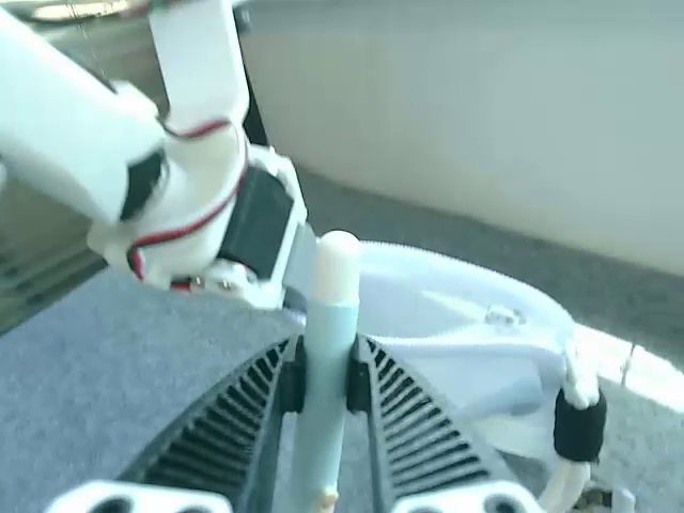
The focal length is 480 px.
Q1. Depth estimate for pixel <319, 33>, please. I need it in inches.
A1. The depth is 23.0 in.

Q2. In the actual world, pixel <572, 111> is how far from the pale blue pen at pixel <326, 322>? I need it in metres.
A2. roughly 0.404 m

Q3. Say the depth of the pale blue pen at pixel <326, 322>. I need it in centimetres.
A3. It's about 11.7 cm away.

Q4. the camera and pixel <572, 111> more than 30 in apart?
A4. No.

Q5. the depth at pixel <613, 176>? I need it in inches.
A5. That's 17.4 in.

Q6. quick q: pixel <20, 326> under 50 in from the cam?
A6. Yes.

